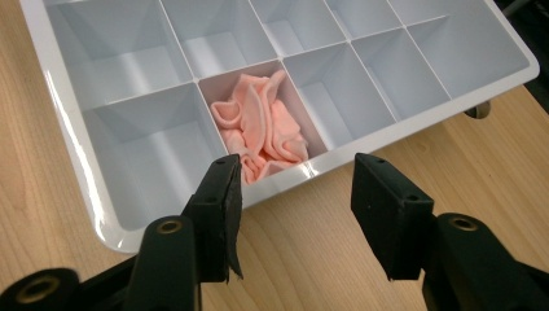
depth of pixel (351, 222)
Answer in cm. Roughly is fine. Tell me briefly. 22 centimeters, roughly.
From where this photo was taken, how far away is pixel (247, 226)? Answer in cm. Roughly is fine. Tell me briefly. Approximately 21 centimeters.
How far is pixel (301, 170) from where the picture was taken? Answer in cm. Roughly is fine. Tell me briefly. 14 centimeters from the camera.
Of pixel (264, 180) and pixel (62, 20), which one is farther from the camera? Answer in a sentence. The more distant is pixel (62, 20).
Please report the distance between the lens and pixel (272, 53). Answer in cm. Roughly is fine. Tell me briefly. Around 20 centimeters.
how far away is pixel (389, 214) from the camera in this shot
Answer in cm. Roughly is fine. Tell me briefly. Approximately 8 centimeters.
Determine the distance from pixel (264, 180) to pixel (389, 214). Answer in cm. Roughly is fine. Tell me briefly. Close to 7 centimeters.
